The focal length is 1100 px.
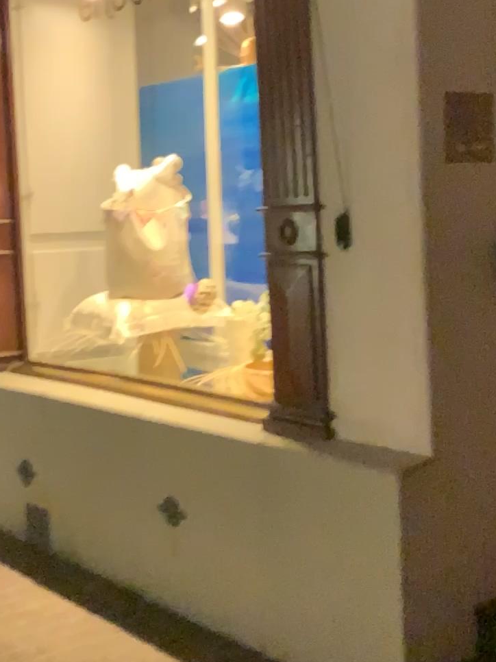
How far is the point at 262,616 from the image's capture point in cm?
368

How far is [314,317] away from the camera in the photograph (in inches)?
145

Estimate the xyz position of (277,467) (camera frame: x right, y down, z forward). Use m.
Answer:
(0.09, 0.43, 3.57)

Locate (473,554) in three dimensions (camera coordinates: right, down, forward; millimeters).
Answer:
(658, 651, 3333)

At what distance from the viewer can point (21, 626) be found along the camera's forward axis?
392cm

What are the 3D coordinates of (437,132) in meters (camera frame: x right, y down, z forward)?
(0.54, -0.56, 3.13)

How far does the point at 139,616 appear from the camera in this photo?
13.1ft

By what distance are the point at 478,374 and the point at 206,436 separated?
1.02m

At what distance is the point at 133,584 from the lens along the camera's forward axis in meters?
4.31

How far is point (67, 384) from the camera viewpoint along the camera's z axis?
4828mm

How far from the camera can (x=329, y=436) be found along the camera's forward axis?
11.6 feet

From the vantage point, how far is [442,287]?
3187 millimetres

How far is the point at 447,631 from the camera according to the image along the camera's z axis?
3246 millimetres
